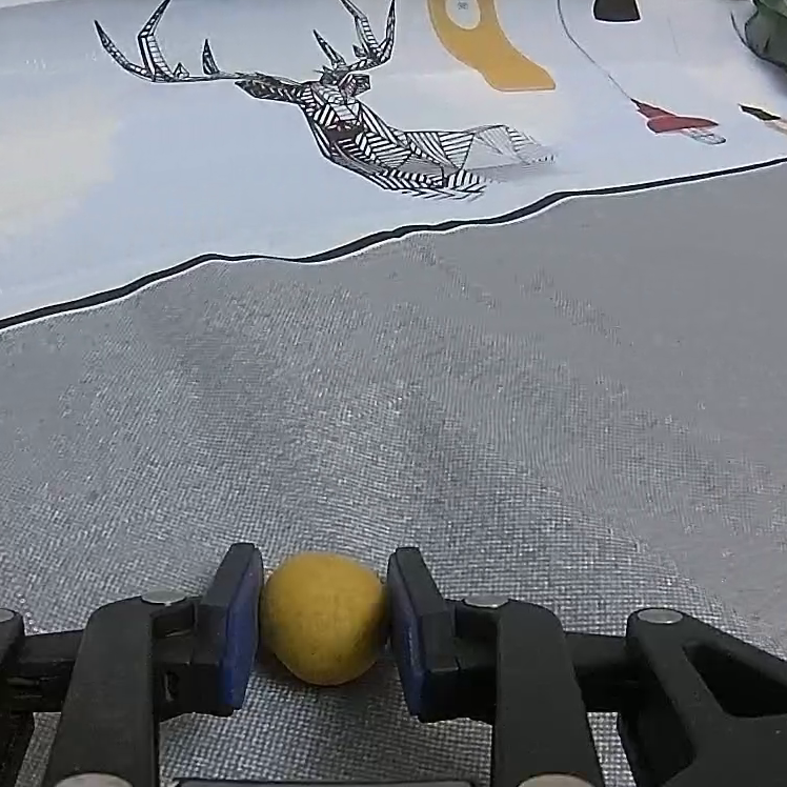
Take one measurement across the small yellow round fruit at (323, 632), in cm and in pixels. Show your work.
Real size ≈ 2.3 cm
Opposite edges: (323, 552), (323, 686)
Apparent size = 686 − 552 = 134 px
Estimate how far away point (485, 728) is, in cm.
12.8
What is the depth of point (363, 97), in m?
0.408
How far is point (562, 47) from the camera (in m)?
0.525
